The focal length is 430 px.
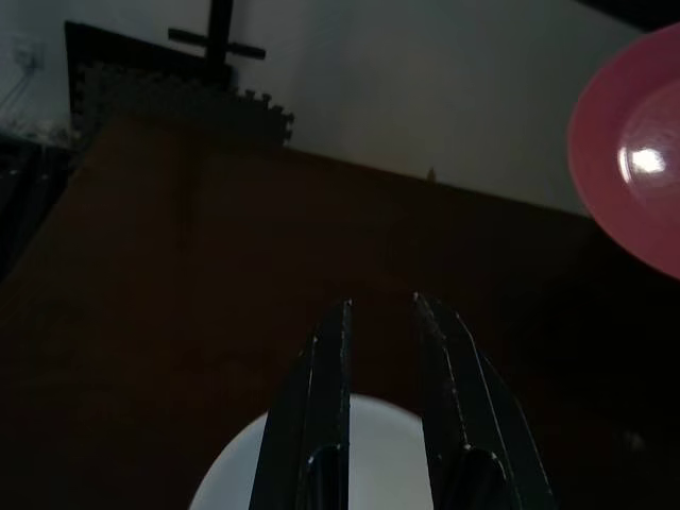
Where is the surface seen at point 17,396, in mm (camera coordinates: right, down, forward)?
(-170, 75, 222)

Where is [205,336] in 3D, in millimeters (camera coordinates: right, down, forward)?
(-92, 56, 285)

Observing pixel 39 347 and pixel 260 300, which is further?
pixel 260 300

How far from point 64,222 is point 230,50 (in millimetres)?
876

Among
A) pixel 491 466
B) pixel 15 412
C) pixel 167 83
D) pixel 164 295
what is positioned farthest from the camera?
pixel 167 83

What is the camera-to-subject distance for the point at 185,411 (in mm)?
239

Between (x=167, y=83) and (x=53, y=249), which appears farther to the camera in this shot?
(x=167, y=83)

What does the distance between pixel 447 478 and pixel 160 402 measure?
21.3cm

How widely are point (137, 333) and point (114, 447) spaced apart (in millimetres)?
77

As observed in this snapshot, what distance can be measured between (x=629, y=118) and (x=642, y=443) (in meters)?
0.25

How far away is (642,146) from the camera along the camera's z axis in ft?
1.11

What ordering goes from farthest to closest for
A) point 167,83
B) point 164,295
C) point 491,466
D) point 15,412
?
point 167,83
point 164,295
point 15,412
point 491,466

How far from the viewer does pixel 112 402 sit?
0.762 feet

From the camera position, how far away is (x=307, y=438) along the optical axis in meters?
0.07

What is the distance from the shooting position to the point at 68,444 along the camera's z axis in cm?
21.0

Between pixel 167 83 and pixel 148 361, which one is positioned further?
pixel 167 83

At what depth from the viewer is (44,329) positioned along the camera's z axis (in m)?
0.26

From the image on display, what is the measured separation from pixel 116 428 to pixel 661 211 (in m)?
0.39

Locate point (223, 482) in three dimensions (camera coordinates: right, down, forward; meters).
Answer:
(-0.055, 0.104, 0.194)

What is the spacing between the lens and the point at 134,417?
229 mm

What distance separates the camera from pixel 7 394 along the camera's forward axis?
0.22 metres

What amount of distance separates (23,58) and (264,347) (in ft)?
4.35

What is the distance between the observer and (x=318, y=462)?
0.07m
